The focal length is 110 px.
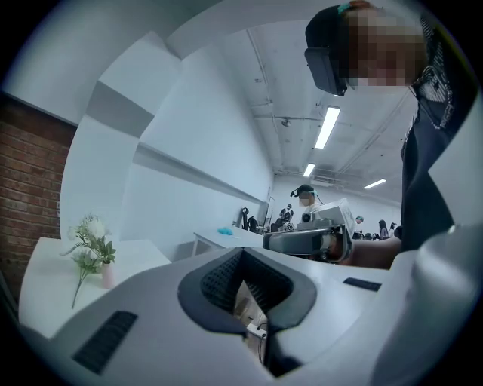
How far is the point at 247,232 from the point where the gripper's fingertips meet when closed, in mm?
1972

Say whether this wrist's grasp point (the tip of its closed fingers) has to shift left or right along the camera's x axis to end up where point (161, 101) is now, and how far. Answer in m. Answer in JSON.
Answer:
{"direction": "left", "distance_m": 0.524}

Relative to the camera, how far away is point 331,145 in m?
2.678

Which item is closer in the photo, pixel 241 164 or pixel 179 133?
pixel 179 133

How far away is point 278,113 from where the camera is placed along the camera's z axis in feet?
6.793

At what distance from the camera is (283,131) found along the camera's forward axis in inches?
109.09

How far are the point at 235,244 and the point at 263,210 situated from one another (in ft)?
11.282

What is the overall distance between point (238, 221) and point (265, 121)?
2.526 metres

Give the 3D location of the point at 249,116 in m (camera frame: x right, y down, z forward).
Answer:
(0.173, -1.593, 2.118)

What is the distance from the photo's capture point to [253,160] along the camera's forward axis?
2.696 meters

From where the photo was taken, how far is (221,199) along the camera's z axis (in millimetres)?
2033

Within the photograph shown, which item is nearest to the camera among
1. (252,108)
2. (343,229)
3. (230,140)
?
(343,229)

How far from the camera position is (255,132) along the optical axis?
2546mm

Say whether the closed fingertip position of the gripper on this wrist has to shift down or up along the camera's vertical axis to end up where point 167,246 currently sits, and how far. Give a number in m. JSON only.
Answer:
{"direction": "down", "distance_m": 0.584}

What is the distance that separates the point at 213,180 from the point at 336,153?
3835 millimetres

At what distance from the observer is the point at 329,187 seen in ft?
15.489

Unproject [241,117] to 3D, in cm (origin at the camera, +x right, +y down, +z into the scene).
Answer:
(0.0, -133.9, 182.7)

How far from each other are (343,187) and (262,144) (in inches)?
174.10

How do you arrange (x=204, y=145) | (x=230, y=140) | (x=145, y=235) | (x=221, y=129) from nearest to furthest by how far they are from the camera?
(x=145, y=235), (x=204, y=145), (x=221, y=129), (x=230, y=140)

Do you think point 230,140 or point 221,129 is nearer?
point 221,129

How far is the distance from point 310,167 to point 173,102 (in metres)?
3.920

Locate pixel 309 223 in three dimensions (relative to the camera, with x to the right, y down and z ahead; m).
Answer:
(0.125, 0.059, 0.191)

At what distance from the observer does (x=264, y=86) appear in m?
1.489

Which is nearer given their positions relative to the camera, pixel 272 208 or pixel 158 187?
pixel 158 187

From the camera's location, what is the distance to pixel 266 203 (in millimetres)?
4644

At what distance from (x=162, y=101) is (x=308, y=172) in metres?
4.484

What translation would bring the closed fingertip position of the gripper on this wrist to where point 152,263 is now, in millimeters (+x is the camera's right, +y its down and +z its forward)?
(-555, 383, 420)
